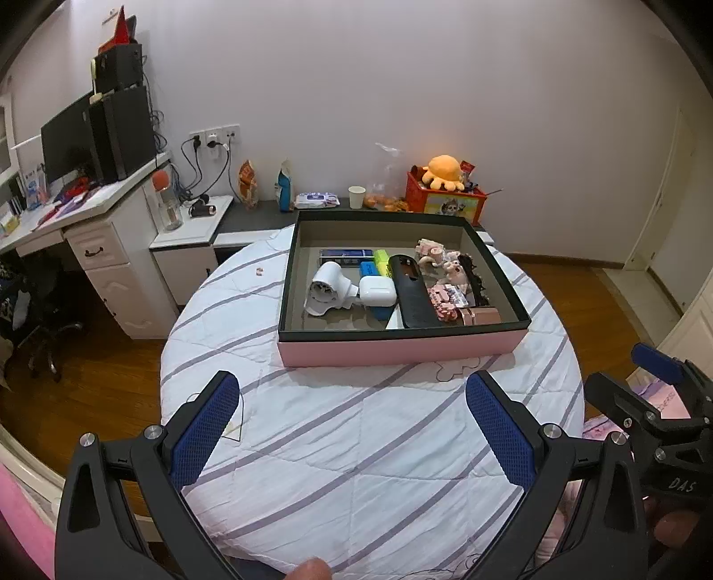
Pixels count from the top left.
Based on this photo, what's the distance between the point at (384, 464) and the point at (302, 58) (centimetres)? 124.7 cm
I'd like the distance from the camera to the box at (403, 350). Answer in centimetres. 27.3 cm
